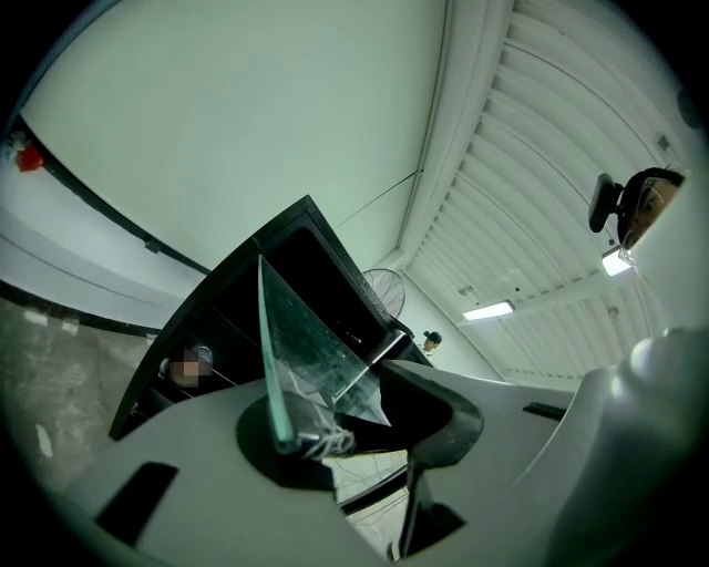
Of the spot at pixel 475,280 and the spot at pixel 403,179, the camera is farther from the spot at pixel 475,280.
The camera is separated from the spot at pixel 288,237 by 0.25 m.
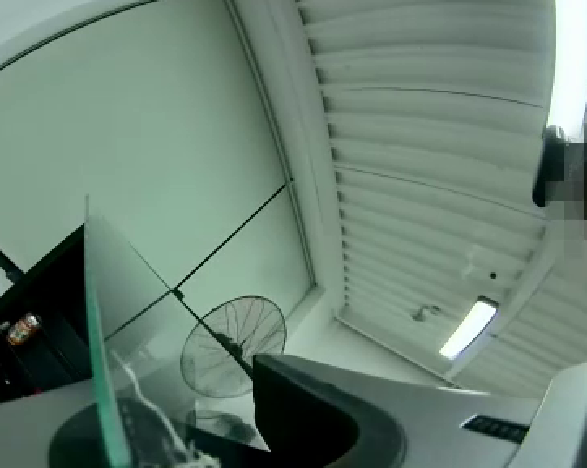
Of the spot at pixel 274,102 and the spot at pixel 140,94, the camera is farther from the spot at pixel 274,102.
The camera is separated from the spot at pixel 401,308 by 3.21 m.
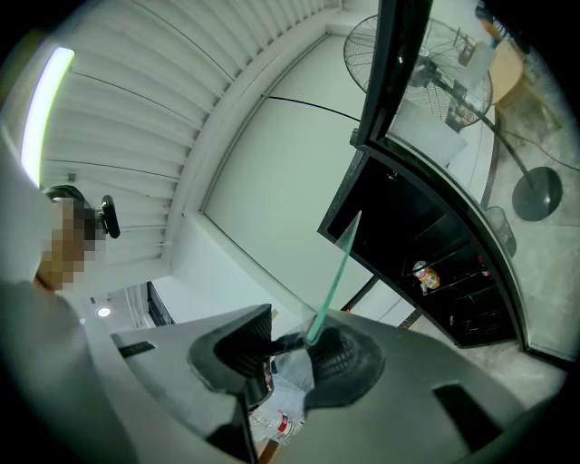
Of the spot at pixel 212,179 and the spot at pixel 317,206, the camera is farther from the spot at pixel 212,179.
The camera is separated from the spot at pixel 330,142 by 1.05 m.
